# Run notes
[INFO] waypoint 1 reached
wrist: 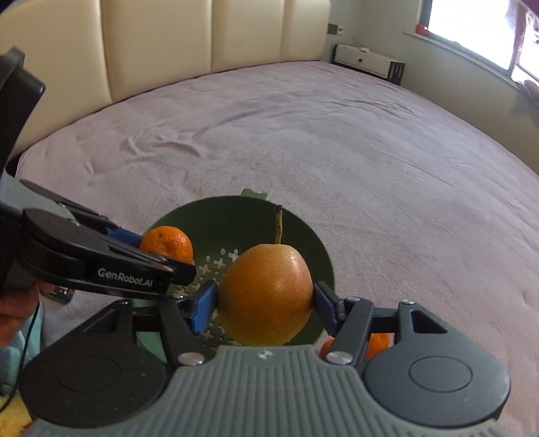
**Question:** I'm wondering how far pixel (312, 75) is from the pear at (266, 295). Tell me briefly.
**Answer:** I get 124.5 cm.

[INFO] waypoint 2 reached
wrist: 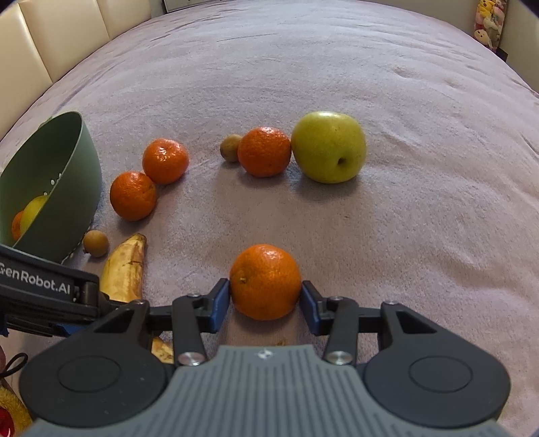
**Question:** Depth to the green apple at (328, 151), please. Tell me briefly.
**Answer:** About 18.0 cm from the camera.

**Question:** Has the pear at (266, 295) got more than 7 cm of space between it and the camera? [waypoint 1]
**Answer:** Yes

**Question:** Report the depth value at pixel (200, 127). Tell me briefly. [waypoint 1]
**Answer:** Roughly 58.5 cm.

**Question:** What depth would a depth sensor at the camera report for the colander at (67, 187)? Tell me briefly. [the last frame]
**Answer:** Approximately 16.2 cm.

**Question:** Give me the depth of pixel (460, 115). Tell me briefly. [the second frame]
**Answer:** Depth: 25.4 cm.

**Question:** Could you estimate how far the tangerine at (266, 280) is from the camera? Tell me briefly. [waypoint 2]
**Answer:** Around 12.5 cm.

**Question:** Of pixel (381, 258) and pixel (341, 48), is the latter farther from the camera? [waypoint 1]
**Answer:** Yes

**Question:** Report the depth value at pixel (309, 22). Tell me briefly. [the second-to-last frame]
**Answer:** 114.9 cm or so.

